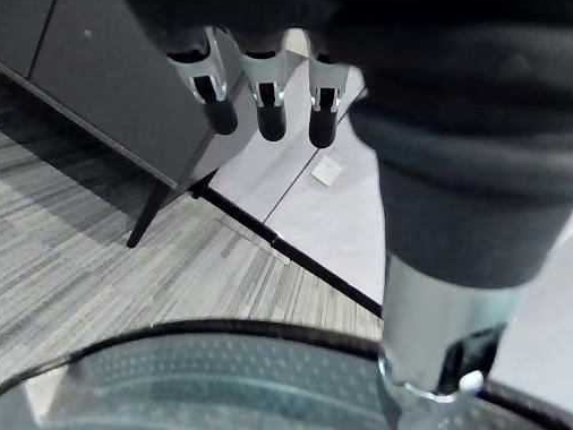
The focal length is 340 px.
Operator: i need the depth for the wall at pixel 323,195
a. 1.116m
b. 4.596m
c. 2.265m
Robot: a
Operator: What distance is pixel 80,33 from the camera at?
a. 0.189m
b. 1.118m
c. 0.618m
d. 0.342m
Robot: c
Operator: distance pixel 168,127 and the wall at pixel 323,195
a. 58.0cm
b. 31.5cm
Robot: a
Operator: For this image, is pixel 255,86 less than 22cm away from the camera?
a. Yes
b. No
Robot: a
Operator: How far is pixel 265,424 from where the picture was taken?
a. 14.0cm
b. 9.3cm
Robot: b
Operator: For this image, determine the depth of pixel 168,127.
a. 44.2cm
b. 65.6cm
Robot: b
